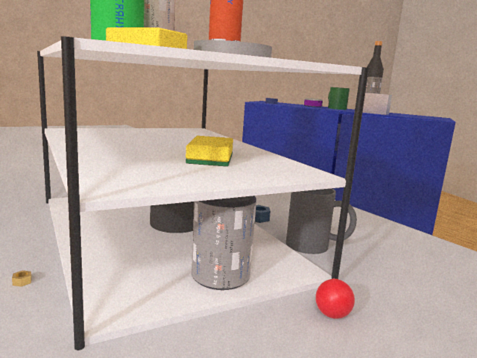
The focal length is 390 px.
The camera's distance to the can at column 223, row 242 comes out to 44.3cm.
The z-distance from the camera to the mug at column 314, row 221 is 58.4cm.
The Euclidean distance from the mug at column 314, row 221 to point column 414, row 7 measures 480.5cm.
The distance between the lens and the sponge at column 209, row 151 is 49.8cm.
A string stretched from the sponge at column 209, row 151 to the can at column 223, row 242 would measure 12.2cm.
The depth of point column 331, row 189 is 61.6cm.
